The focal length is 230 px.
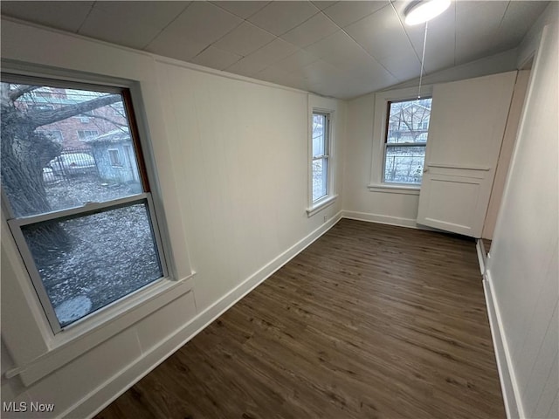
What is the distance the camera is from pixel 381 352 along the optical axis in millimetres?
1642

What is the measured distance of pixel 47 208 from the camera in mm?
1147

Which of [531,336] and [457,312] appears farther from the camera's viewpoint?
[457,312]

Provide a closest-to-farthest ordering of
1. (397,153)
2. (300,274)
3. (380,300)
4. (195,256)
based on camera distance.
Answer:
(195,256)
(380,300)
(300,274)
(397,153)

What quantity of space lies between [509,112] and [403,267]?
6.99 ft

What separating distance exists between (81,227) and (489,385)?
2.52 m

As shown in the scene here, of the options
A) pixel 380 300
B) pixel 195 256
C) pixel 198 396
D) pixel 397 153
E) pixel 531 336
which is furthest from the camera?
pixel 397 153

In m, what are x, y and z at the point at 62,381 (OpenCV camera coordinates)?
(-1.13, 0.90, 1.22)

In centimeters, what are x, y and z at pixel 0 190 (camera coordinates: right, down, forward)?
(-117, -8, 99)

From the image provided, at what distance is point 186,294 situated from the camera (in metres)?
1.77

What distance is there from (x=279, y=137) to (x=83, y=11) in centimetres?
172

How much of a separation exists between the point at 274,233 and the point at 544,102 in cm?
230

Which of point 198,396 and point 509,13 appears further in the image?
point 509,13

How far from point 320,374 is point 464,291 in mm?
1692

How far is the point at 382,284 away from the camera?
2389 millimetres

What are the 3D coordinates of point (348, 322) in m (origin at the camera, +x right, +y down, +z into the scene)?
(0.56, 0.93, 1.92)

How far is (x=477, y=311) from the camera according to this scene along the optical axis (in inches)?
77.9

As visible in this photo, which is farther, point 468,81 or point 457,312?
point 468,81

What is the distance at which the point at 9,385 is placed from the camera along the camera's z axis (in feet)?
3.47

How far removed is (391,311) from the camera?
6.63 feet

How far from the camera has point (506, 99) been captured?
104 inches

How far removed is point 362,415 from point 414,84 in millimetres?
3799

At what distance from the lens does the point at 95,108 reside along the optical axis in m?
1.26
